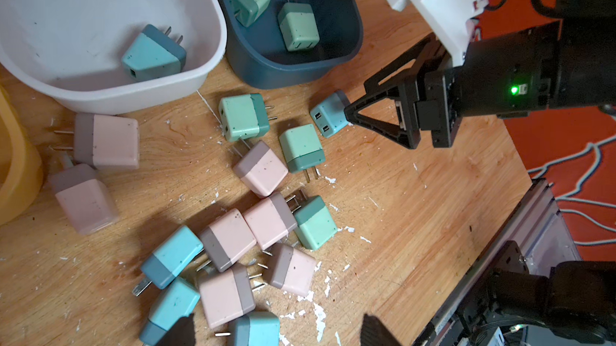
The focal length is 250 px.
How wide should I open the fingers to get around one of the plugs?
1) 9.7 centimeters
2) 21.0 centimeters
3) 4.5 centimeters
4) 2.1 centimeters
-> 3
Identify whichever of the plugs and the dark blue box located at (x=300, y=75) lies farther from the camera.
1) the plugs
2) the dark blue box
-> 2
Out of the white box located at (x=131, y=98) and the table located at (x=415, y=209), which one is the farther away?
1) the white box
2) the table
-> 2
